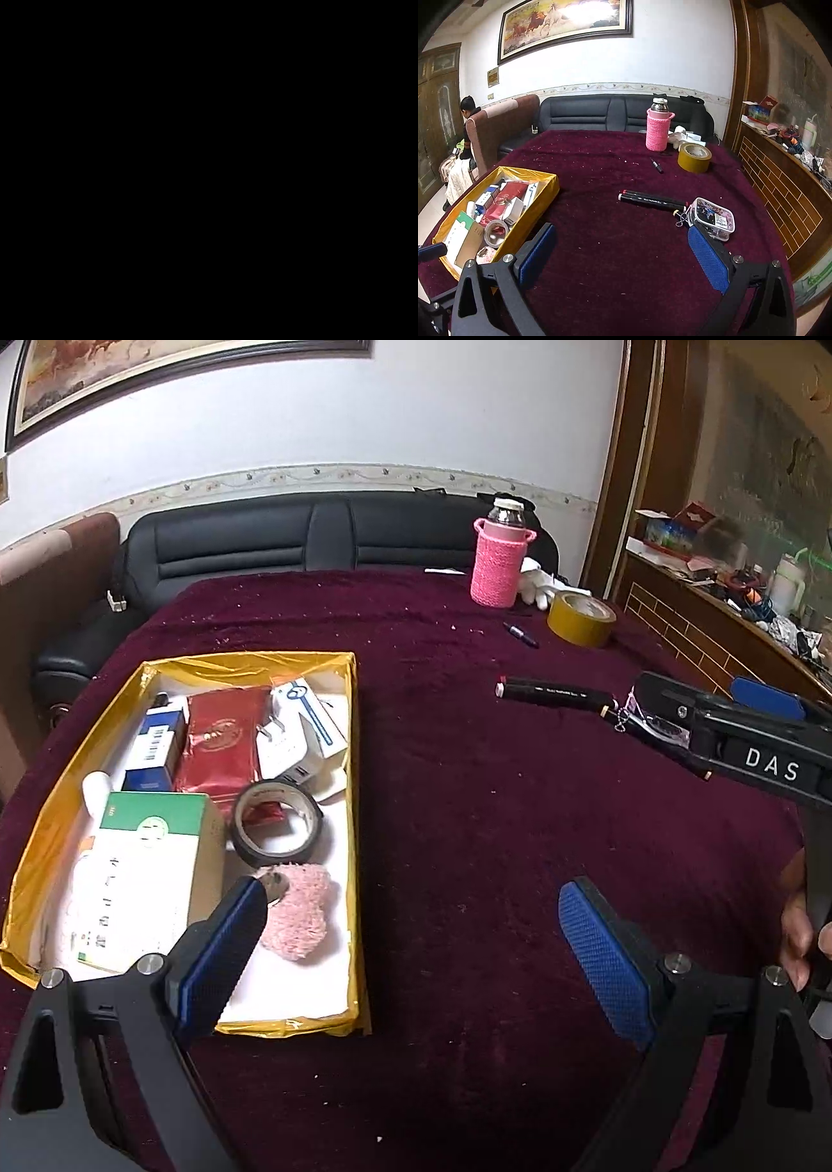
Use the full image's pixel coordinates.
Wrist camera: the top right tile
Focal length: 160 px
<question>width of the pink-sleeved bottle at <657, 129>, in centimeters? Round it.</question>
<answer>Looks like 8 centimeters.</answer>
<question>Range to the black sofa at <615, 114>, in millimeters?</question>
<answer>The black sofa at <615, 114> sits about 1432 millimeters away.</answer>
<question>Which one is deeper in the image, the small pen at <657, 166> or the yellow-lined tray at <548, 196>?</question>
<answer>The small pen sits farther back.</answer>
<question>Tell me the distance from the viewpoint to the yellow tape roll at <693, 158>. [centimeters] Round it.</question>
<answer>43 centimeters or so.</answer>
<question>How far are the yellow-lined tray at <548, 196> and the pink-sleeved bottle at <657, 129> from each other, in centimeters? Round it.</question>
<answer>That's roughly 40 centimeters.</answer>
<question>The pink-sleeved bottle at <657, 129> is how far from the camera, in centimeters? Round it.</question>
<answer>Its depth is about 51 centimeters.</answer>
